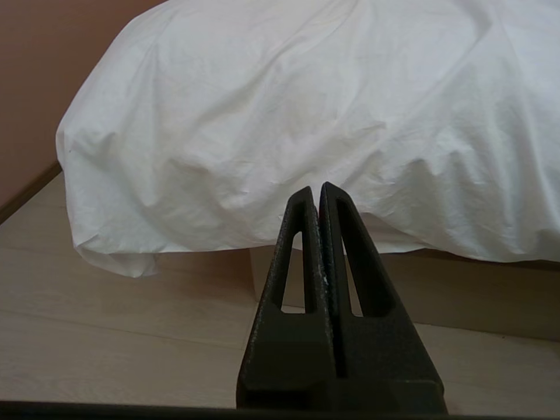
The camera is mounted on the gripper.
What distance separates the spot at column 362, row 25 from the camera? Tell me briefly.
It's 54.1 cm away.
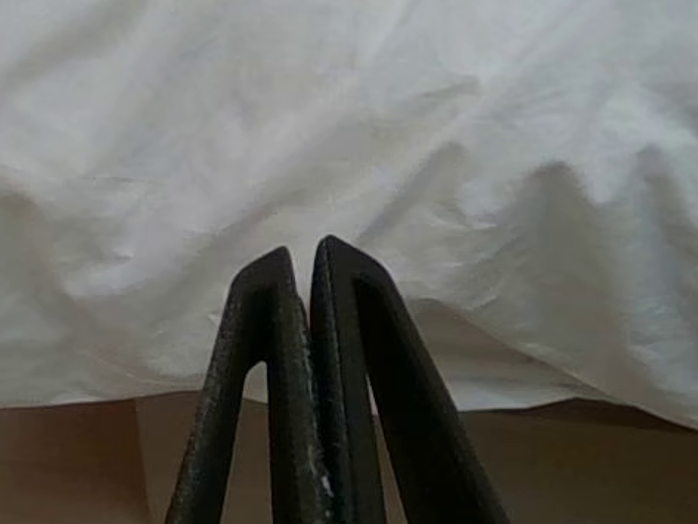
What distance separates the spot at column 598, row 232 from the camera? Tell me briefly.
It's 50.8 cm away.
